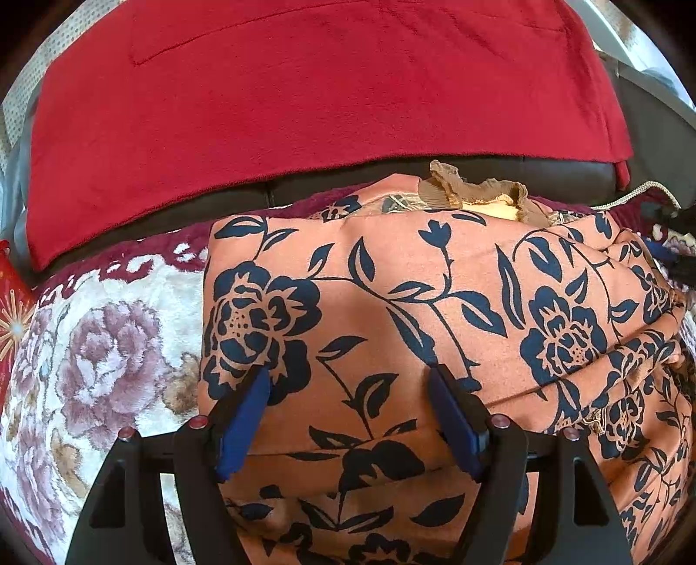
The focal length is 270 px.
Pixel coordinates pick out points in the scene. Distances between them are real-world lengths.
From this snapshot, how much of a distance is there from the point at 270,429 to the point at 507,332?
127 millimetres

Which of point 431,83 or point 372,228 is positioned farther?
point 431,83

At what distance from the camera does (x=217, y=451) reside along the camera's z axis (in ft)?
0.21

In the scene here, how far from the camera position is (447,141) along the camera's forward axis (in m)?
0.28

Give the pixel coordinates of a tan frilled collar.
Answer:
[474, 187]

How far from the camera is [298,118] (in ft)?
0.87

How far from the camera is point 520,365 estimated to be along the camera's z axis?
0.372ft

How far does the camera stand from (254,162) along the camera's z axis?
0.28 metres

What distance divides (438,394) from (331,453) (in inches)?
2.03

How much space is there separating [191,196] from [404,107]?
0.941 feet

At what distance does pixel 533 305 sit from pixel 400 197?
0.424ft

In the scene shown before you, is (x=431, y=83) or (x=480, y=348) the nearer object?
(x=480, y=348)

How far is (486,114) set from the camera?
0.25 metres

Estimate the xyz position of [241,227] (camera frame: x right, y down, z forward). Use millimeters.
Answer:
(-70, -48, 161)

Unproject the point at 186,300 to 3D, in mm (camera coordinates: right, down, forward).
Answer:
(-140, 1, 203)

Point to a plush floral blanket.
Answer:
[109, 348]

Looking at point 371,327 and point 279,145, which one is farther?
point 279,145

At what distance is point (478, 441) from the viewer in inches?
2.64

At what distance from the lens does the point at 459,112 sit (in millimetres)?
254

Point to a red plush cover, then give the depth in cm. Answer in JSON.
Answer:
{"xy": [305, 100], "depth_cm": 25.4}
